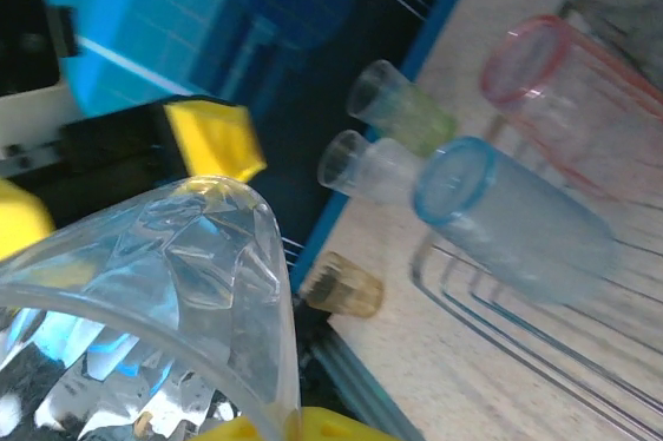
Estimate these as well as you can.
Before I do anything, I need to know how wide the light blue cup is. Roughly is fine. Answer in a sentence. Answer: It's about 7 cm across.
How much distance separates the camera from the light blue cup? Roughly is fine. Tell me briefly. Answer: Roughly 32 cm from the viewpoint.
